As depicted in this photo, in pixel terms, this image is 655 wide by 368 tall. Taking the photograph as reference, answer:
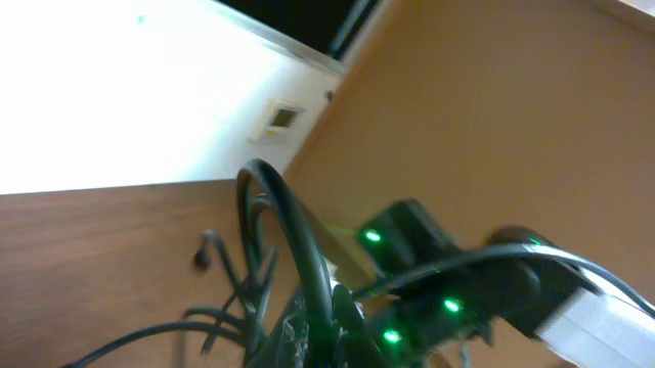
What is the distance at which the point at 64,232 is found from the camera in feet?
1.711

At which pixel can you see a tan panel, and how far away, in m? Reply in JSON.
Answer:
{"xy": [512, 102], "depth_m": 0.730}

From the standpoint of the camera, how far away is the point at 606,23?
63.8cm

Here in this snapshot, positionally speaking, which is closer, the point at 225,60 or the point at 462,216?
the point at 225,60

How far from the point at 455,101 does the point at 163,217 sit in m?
0.701

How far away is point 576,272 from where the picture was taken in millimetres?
220

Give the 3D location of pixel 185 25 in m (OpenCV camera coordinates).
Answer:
(-0.225, -0.252, 0.521)

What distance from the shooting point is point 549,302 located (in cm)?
22.2

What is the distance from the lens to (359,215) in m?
0.941

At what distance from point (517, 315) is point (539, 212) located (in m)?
0.578

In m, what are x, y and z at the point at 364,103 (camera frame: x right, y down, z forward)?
(0.101, -0.224, 0.921)

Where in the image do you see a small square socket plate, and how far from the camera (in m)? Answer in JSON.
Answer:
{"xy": [281, 118], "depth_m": 0.864}

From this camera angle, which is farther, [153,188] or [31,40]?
[153,188]

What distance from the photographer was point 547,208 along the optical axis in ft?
2.309

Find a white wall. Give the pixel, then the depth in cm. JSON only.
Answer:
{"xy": [102, 92], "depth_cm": 50.7}

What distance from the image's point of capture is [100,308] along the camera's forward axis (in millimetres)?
466

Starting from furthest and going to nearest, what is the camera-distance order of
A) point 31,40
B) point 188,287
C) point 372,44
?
point 372,44, point 188,287, point 31,40

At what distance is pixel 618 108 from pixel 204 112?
2.670 feet

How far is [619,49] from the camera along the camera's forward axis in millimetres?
629

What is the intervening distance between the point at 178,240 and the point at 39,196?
0.751ft
